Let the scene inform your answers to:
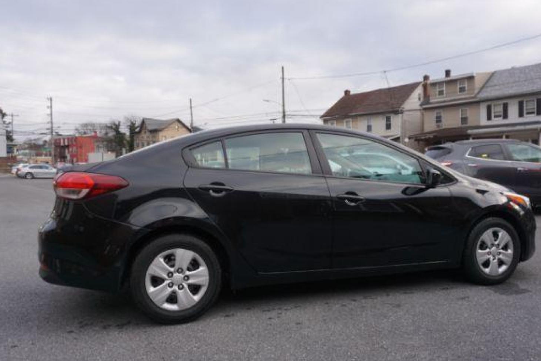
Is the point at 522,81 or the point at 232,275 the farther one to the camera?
the point at 522,81

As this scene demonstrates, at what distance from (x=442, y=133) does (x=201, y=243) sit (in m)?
34.7

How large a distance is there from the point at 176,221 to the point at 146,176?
431mm

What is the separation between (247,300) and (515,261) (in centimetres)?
261

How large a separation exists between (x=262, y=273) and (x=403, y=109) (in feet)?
126

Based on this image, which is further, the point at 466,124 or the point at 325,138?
the point at 466,124

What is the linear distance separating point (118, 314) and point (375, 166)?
2557 millimetres

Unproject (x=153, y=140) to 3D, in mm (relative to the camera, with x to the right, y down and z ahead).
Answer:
(-21490, -7298, 79730)

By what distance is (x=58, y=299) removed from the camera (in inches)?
158

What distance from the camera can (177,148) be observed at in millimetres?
3548

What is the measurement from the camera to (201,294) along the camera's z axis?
3338 millimetres

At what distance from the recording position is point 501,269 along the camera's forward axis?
410 centimetres

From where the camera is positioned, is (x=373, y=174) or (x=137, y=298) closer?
(x=137, y=298)

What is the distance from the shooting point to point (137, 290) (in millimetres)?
3209

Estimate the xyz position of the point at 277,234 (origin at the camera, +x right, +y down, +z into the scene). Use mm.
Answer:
(60, 433, 3509)

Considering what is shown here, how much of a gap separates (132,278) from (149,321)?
437 mm

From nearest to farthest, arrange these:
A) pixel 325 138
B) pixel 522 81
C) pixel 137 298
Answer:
pixel 137 298 → pixel 325 138 → pixel 522 81

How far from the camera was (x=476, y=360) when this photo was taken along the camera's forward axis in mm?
2683

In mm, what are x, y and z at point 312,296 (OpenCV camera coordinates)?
(385, 1048, 3930)

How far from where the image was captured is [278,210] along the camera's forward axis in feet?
11.5

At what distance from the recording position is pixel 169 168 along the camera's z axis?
343 cm

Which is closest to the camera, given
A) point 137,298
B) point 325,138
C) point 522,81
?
point 137,298

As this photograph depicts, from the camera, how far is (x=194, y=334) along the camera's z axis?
316 centimetres
